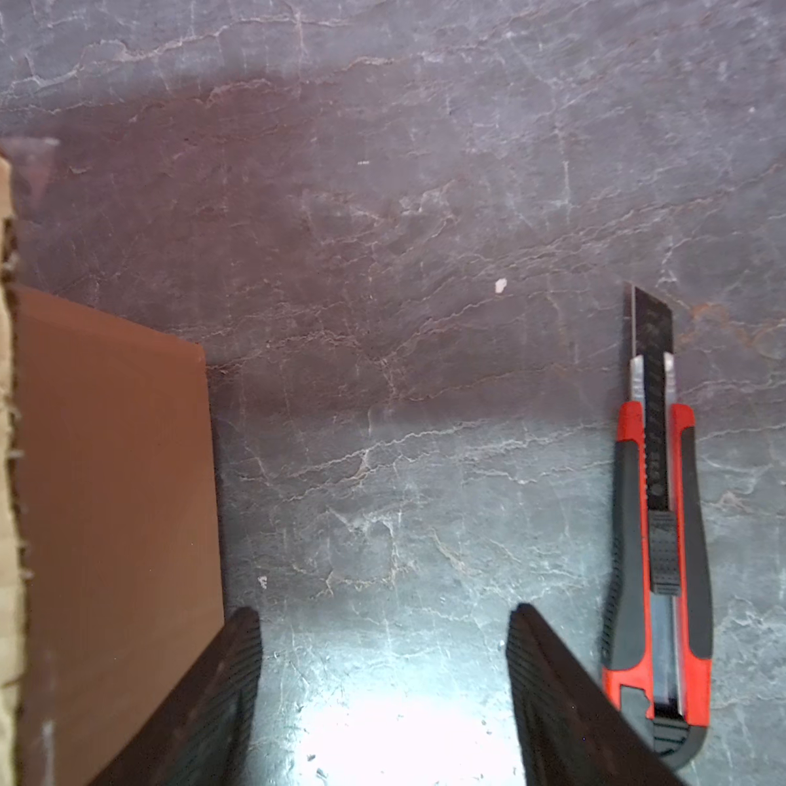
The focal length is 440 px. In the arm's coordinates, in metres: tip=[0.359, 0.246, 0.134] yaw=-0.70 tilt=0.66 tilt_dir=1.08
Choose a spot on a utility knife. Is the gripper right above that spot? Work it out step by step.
Utility knife: pixel (655, 544)
Spot straight below the gripper: (414, 538)
Gap right in the picture ≈ 0.102 m
Gap up in the picture ≈ 0.001 m
Picture right, in the arm's axes = (cos(yaw), sin(yaw)) = (cos(-0.70), sin(-0.70)) = (0.765, -0.644)
Picture up, in the arm's axes = (-sin(yaw), cos(yaw)) = (0.644, 0.765)
Move = gap right × picture right + gap up × picture up = 0.102 × (0.765, -0.644) + 0.001 × (0.644, 0.765) = (0.079, -0.065) m
New position = tip + move = (0.359, 0.246) + (0.079, -0.065) = (0.438, 0.181) m
Length of the move = √(0.079² + (-0.065)²) = 0.102 m
Lined up (within 0.02 m)? 0.102 ≥ 0.02, so no
